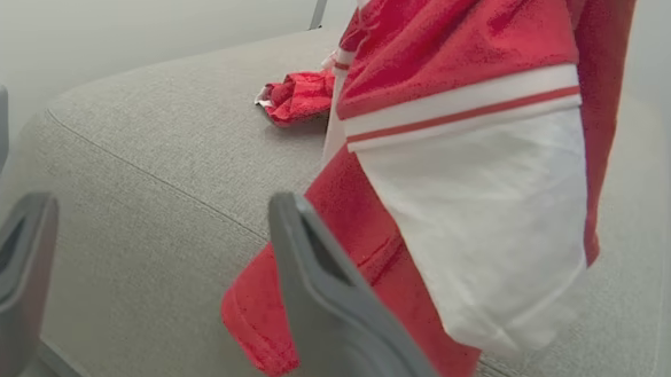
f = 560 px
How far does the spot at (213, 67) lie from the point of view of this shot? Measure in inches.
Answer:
Depth: 23.9 inches.
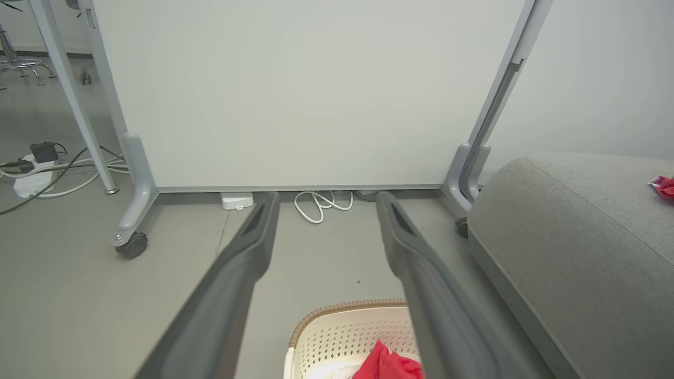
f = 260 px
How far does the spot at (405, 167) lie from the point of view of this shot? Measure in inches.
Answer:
Depth: 32.8 inches.
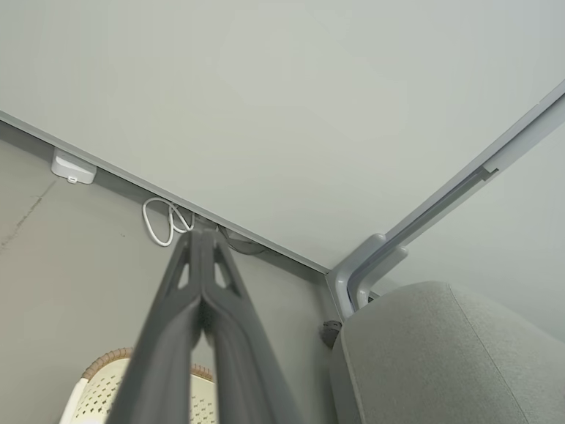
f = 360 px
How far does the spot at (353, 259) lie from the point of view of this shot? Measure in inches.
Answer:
Depth: 38.3 inches.
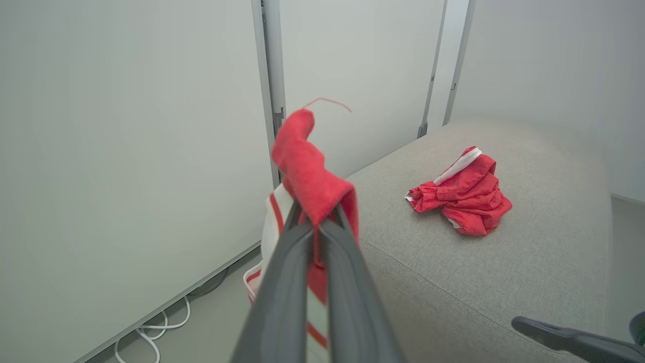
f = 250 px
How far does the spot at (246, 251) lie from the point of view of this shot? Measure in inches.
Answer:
Depth: 31.5 inches.
